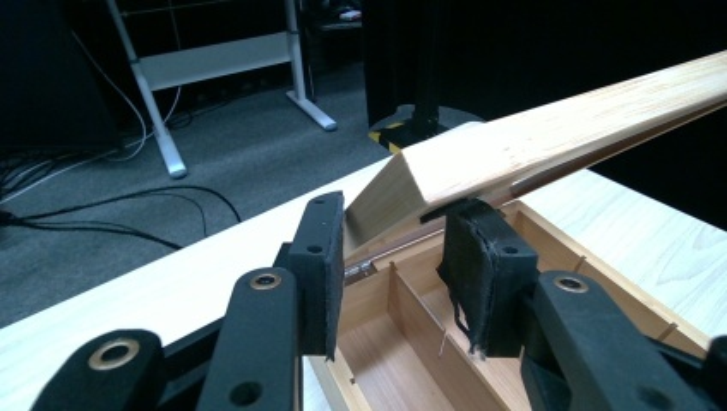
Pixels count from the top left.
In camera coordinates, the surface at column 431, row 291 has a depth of 0.4 m.
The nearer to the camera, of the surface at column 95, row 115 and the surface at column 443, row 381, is the surface at column 443, row 381.
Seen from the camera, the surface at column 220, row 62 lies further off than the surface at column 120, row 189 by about 0.3 m.
